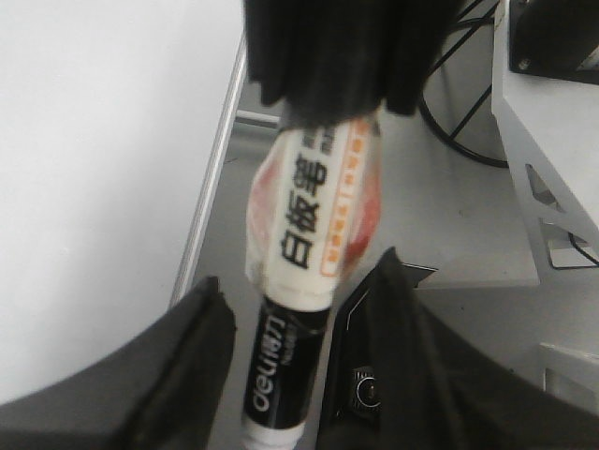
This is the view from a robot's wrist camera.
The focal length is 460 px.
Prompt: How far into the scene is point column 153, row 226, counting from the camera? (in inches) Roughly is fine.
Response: 14 in.

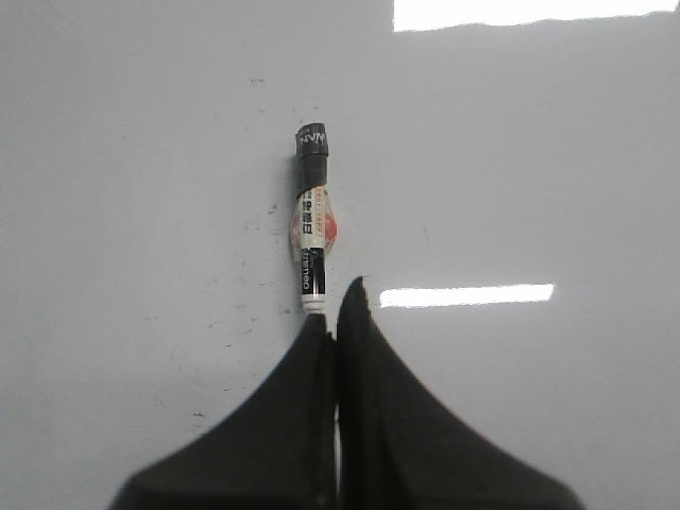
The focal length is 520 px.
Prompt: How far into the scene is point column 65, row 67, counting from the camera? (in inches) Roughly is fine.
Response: 14 in.

